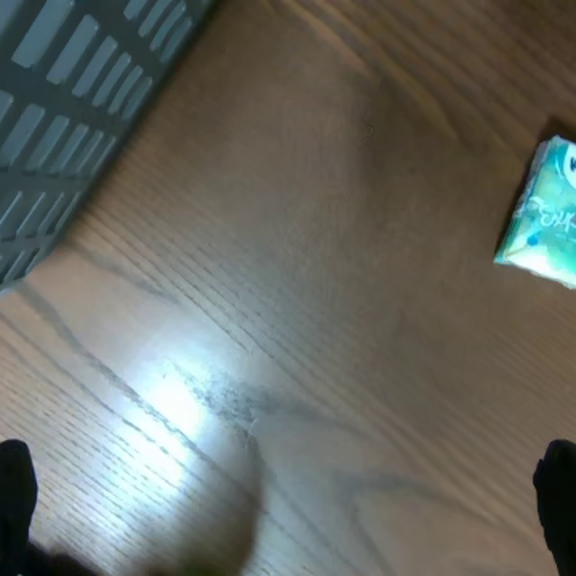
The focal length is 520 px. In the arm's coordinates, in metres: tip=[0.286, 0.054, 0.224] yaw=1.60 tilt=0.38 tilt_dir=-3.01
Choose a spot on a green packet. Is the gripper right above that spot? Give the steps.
Green packet: at (562, 234)
Going straight down, the gripper lands at: (293, 313)
Gap right in the image ≈ 0.148 m
Gap up in the image ≈ 0.051 m
Image right, in the arm's axes = (cos(yaw), sin(yaw)) = (cos(1.60), sin(1.60)) = (-0.029, 1.000)
Image up, in the arm's axes = (-sin(yaw), cos(yaw)) = (-1.000, -0.029)
Move = gap right · image right + gap up · image up = 0.148 · (-0.029, 1.000) + 0.051 · (-1.000, -0.029) = (-0.055, 0.147) m
New position = tip + move = (0.286, 0.054) + (-0.055, 0.147) = (0.231, 0.201) m
Length of the move = √((-0.055)² + 0.147²) = 0.157 m
Lined up (within 0.02 m)? 0.157 ≥ 0.02, so no
